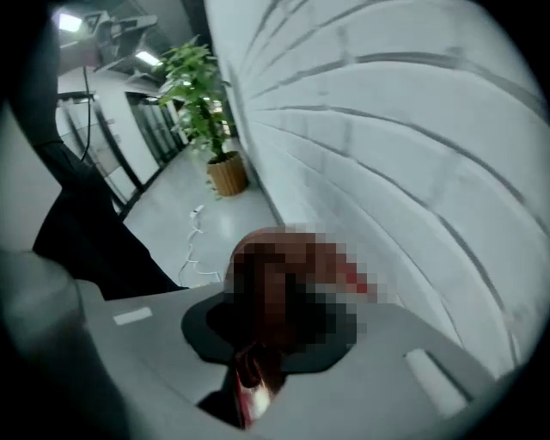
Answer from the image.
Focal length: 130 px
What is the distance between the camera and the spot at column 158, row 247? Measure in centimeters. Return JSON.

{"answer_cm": 97.6}

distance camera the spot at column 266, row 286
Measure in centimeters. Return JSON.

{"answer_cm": 8.8}

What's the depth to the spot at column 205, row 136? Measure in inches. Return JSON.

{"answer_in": 35.6}

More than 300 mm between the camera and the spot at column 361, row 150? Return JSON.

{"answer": false}

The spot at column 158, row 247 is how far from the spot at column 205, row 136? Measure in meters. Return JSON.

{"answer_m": 1.111}

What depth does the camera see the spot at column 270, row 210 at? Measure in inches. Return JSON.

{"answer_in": 41.8}

